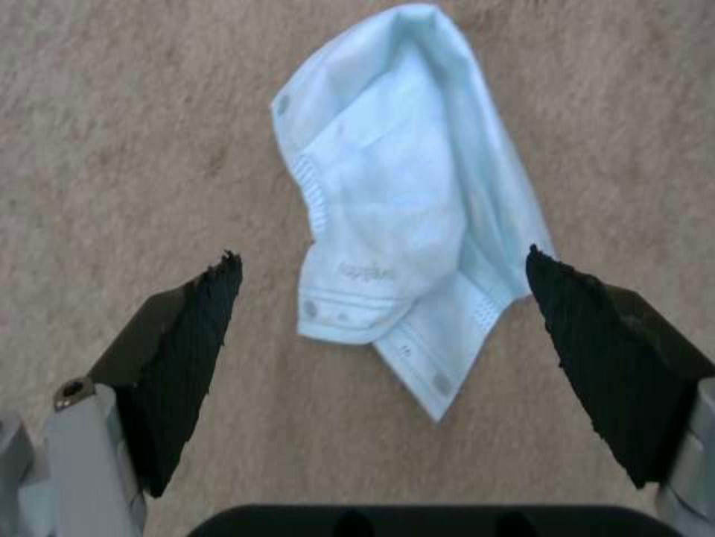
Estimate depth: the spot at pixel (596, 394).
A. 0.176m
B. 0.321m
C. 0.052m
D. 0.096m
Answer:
D.
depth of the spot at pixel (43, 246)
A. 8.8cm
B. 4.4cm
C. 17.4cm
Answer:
C.
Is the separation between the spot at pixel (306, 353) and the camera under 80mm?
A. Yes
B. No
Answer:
B.
